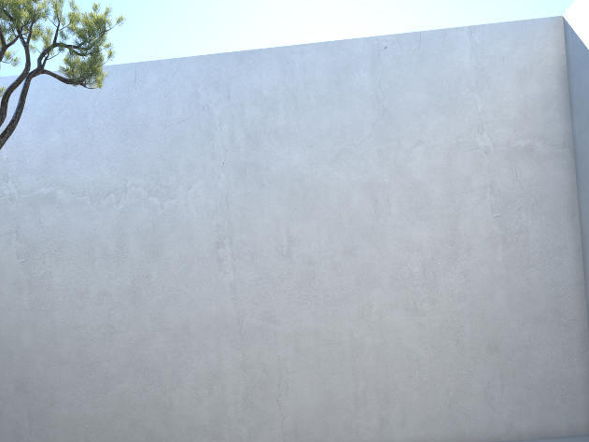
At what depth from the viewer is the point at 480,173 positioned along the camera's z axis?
18.3 feet

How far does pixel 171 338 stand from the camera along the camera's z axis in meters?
5.53

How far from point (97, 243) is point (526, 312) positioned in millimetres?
2917

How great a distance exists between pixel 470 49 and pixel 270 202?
1.66 meters

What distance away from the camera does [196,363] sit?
18.1ft

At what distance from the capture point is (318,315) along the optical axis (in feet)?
18.1

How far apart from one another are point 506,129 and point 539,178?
385 mm

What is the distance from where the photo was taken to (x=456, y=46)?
567cm

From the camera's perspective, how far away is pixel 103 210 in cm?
564

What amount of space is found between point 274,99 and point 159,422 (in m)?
2.31

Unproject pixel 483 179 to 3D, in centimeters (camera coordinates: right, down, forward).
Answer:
(125, -26, 557)

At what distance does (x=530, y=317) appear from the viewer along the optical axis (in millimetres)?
5464

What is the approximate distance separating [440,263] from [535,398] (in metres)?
1.10

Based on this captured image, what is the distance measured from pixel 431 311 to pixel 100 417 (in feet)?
7.73

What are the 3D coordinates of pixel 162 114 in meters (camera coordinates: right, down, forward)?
(-0.89, -0.71, 5.70)

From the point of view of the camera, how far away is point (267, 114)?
18.6 ft

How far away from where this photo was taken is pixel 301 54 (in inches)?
225

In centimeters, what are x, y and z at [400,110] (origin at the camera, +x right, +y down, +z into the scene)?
(70, -72, 564)
